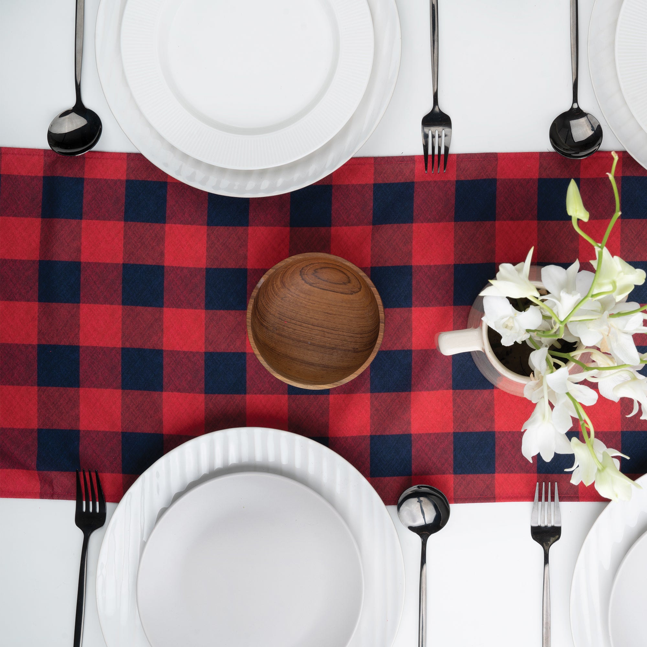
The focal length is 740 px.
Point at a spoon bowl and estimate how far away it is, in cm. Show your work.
Pixel: (74, 130)
Endpoints: (49, 147), (98, 115)
Size in pixels = sqrt((98 - 49)**2 + (147 - 115)**2) = 59 px
Physical size ~ 5.4 cm
Distance = focal length * physical size / size in pixels = 740 * 5.4 / 59 = 67.7 cm
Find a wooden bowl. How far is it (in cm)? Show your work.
Pixel: (314, 320)
Endpoints: (248, 303), (380, 338)
Size in pixels = sqrt((380 - 248)**2 + (338 - 303)**2) = 137 px
Physical size ~ 12.6 cm
Distance = focal length * physical size / size in pixels = 740 * 12.6 / 137 = 68.1 cm
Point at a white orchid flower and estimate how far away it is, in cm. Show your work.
Pixel: (602, 474)
Endpoints: (570, 442), (630, 497)
Size in pixels = sqrt((630 - 570)**2 + (497 - 442)**2) = 81 px
Physical size ~ 5.5 cm
Distance = focal length * physical size / size in pixels = 740 * 5.5 / 81 = 50.2 cm
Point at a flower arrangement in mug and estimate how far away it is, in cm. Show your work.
Pixel: (594, 349)
Endpoints: (571, 181), (584, 484)
Size in pixels = sqrt((584 - 571)**2 + (484 - 181)**2) = 303 px
Physical size ~ 20.7 cm
Distance = focal length * physical size / size in pixels = 740 * 20.7 / 303 = 50.6 cm
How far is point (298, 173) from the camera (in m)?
0.660
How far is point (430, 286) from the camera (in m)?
0.694
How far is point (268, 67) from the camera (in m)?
0.660
